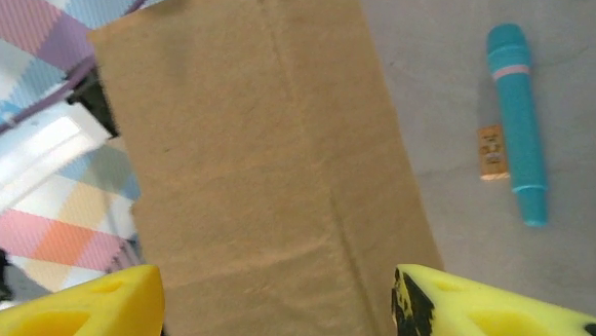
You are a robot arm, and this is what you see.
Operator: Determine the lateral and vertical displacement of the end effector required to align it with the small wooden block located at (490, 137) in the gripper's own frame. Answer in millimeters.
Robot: right by 250 millimeters, down by 134 millimeters
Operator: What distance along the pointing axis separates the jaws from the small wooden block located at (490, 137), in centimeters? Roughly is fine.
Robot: approximately 35 centimeters
